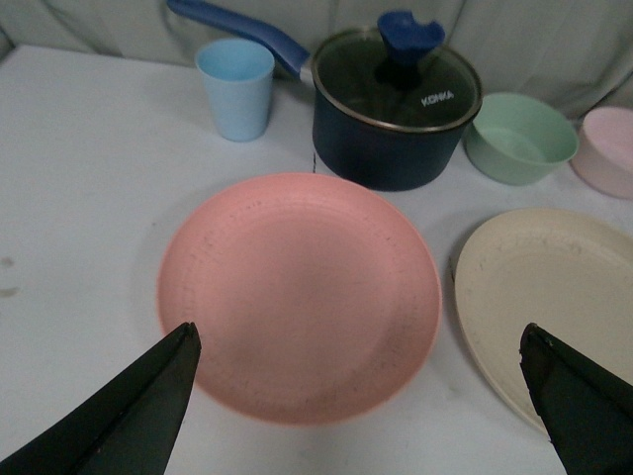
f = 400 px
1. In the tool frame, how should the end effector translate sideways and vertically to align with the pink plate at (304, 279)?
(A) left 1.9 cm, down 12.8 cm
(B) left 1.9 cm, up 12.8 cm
A
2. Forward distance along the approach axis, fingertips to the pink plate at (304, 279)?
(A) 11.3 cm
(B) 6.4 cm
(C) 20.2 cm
C
